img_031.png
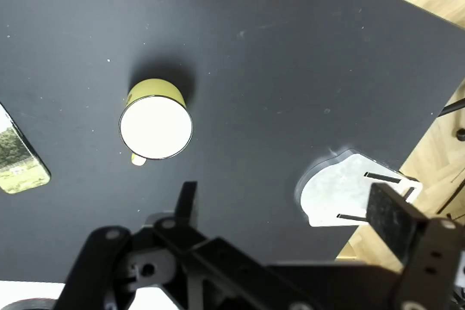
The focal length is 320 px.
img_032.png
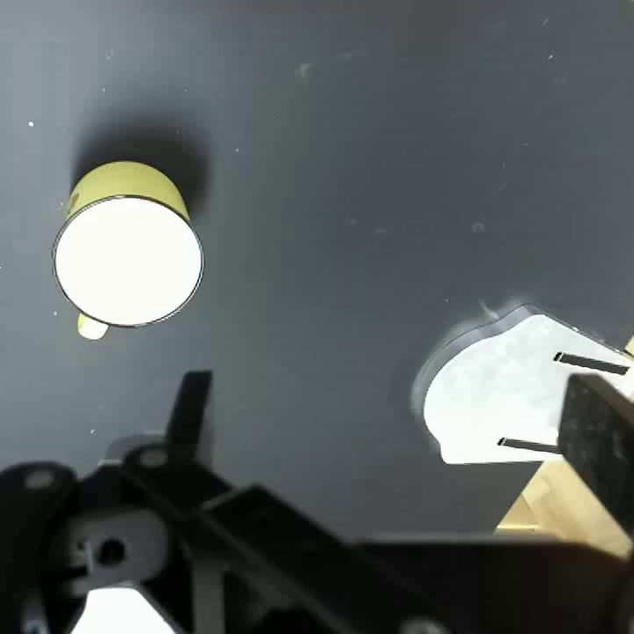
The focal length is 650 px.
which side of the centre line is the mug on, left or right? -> left
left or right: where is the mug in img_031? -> left
